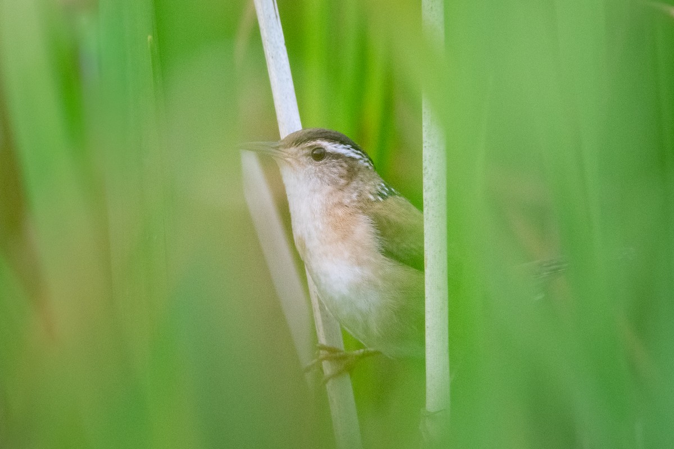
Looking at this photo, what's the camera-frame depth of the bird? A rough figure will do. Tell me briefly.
Depth: 255 mm.

